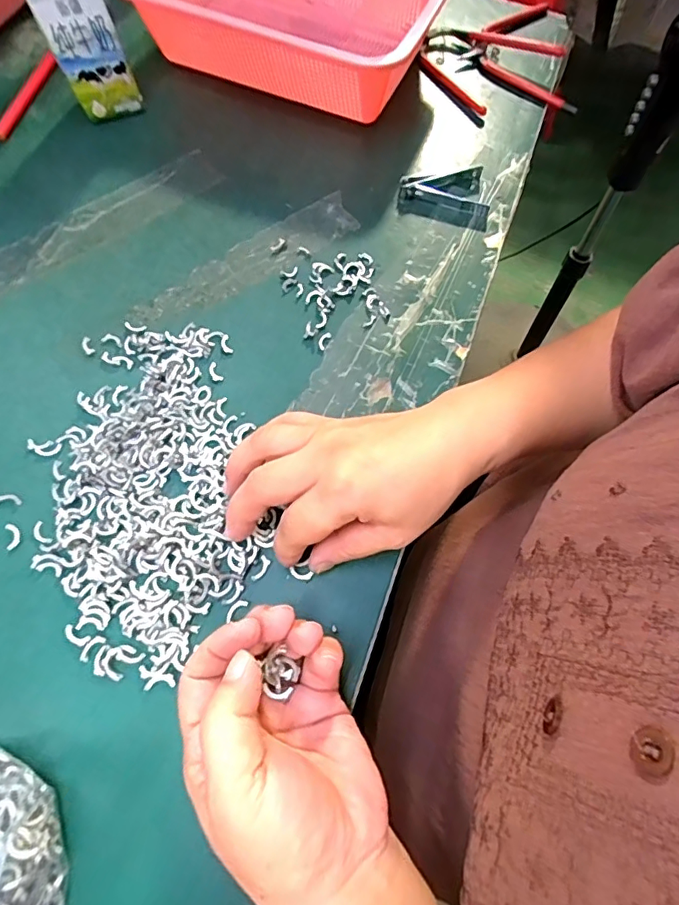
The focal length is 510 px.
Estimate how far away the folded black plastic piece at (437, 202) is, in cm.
42.4
